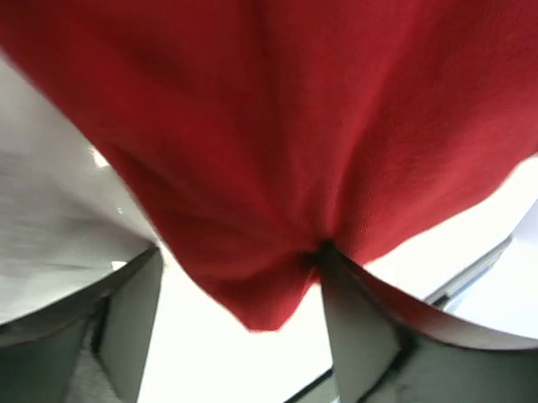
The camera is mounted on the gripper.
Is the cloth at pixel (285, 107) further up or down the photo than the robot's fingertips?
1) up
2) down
1) up
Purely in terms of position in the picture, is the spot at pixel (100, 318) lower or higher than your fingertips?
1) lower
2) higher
1) lower
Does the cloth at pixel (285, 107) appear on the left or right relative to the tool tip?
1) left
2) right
2) right
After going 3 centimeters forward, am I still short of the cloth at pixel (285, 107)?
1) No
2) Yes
1) No
